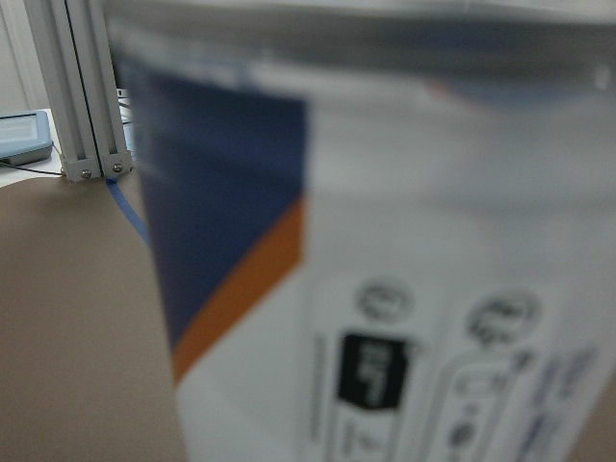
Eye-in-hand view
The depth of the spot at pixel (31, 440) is 0.228 m.
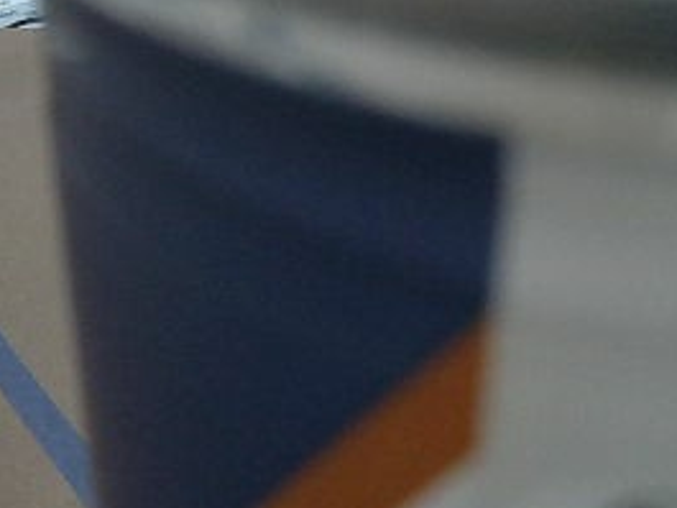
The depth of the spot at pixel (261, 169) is 0.116 m.
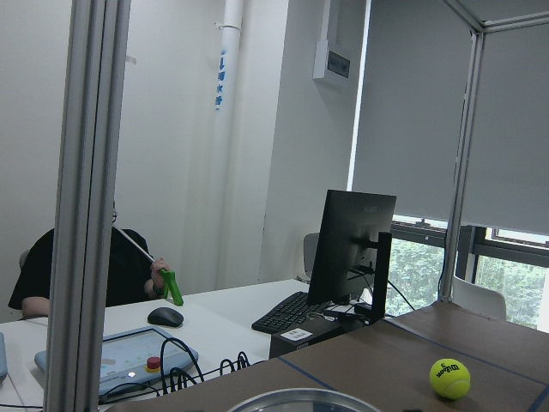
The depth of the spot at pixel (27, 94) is 2.100 m.
